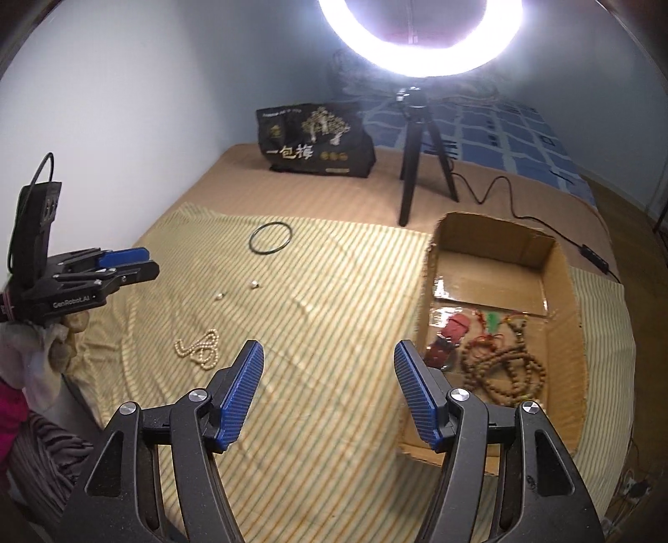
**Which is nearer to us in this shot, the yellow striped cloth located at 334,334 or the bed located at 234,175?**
yellow striped cloth

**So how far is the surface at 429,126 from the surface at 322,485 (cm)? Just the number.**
44.5

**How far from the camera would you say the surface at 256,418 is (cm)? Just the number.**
22.9

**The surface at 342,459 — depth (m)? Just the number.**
0.192

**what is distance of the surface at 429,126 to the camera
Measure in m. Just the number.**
0.297

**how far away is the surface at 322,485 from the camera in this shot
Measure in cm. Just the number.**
17.9

